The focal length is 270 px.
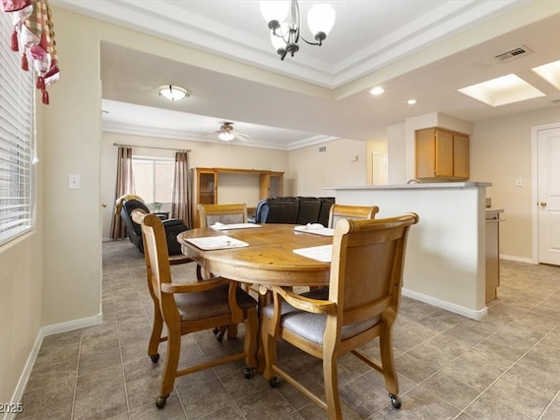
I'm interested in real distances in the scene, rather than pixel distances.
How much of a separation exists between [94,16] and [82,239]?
5.59 feet

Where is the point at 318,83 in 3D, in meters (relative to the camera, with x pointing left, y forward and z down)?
(-0.47, 3.31, -1.56)

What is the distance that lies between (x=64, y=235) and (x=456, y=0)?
11.5ft

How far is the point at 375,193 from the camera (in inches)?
115

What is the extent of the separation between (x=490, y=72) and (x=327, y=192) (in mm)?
4662

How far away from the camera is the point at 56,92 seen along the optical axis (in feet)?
6.38

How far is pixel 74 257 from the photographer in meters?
2.02

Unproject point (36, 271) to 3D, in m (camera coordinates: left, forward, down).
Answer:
(1.55, 1.74, 0.40)

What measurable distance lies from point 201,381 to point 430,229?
2181 mm

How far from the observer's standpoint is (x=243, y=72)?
2.81 metres

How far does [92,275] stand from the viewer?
208 cm

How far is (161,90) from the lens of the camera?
311 cm

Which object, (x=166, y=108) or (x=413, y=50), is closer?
(x=413, y=50)

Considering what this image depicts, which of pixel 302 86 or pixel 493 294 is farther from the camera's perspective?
pixel 302 86

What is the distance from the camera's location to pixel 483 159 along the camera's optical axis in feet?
14.6

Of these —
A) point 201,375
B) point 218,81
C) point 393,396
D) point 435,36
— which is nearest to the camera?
point 393,396

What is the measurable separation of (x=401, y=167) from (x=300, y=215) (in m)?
1.90

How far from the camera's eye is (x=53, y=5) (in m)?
1.94

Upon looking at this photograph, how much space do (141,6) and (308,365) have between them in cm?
290

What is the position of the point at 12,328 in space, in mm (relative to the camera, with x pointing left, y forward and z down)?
(1227, 1250, 541)

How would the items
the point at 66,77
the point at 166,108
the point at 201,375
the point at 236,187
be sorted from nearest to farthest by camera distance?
1. the point at 201,375
2. the point at 66,77
3. the point at 166,108
4. the point at 236,187

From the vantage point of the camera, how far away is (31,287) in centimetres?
162

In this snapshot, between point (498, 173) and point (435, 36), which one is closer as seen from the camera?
point (435, 36)
